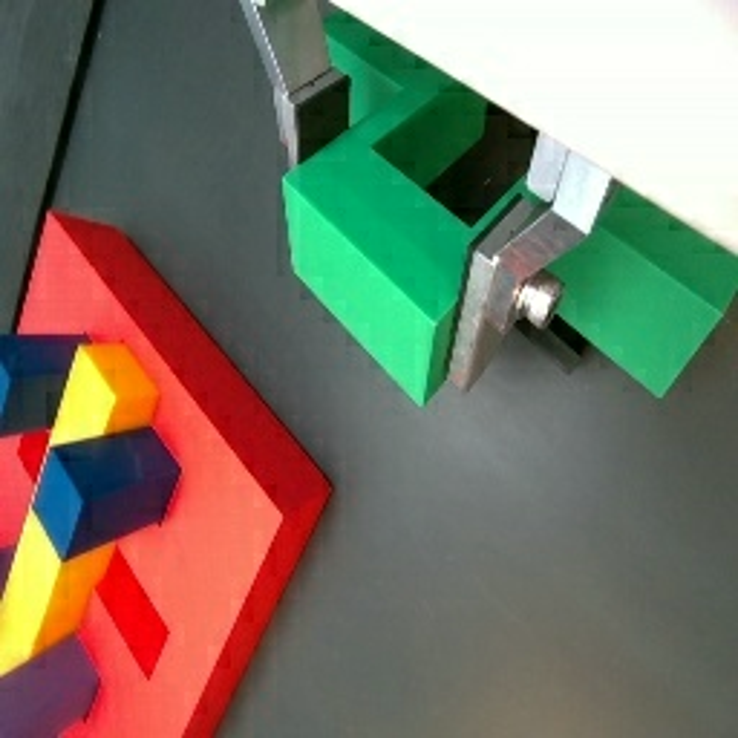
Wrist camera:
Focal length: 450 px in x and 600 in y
What margin of depth does the spot at column 376, row 505 have over the spot at column 707, row 578?
69 millimeters
what is distance of the spot at column 318, row 589 to the camera
279 millimeters
What's the range from the camera to the spot at column 661, row 713?
200 millimeters
Give me the range from the camera to the spot at column 145, row 632.
292 millimeters
Looking at this photo, what's the depth of the spot at column 217, row 615?
245 millimeters
From where this photo was taken, how far away is the spot at column 479, row 30?
72 millimeters
